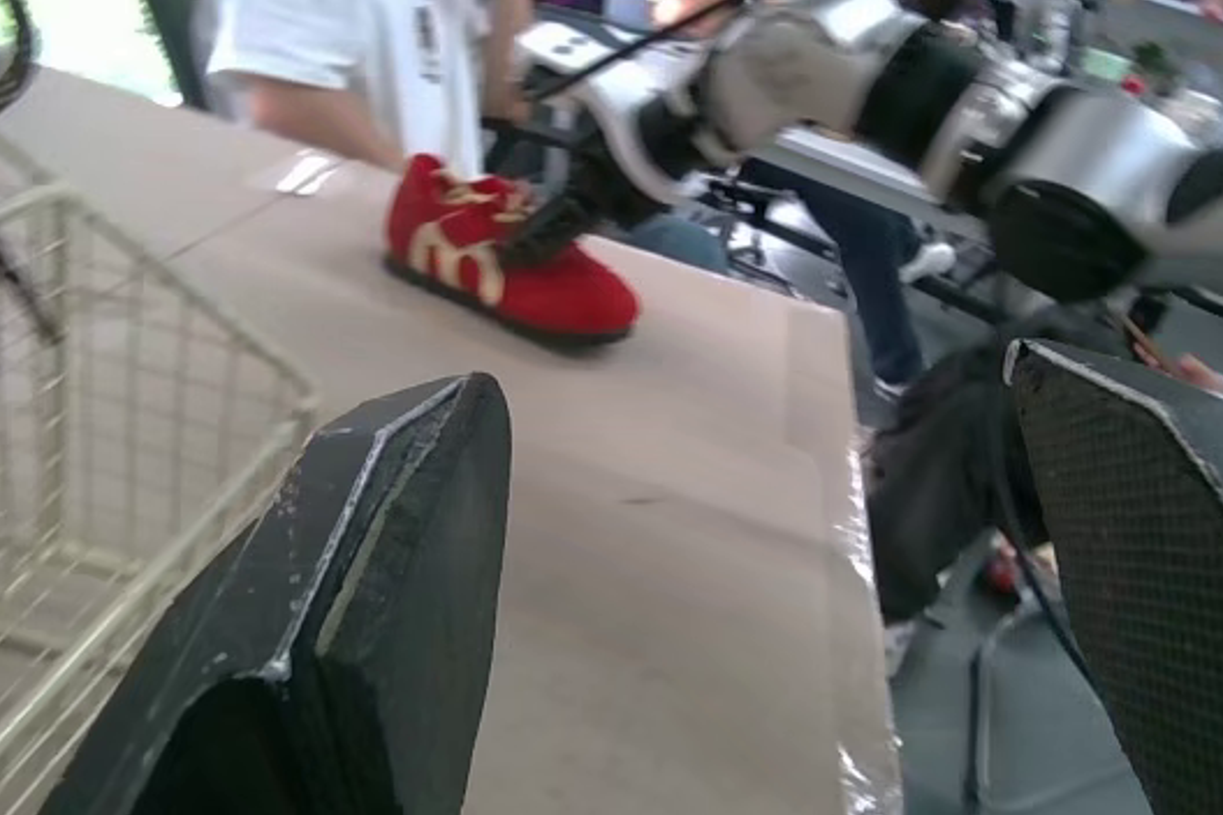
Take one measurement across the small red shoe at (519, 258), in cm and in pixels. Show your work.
Real size ~ 15.2 cm
Opposite edges: (394, 201), (636, 313)
Size in the image = sqrt((636 - 394)**2 + (313 - 201)**2) = 267 px
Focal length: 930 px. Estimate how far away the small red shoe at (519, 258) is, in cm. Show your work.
Distance from the camera = focal length * real size / size in the image = 930 * 15.2 / 267 = 52.9 cm
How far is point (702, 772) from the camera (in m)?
0.293
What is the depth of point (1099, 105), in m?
0.358
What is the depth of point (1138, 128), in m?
0.352
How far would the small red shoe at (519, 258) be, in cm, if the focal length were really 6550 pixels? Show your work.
Distance from the camera = focal length * real size / size in the image = 6550 * 15.2 / 267 = 372.9 cm
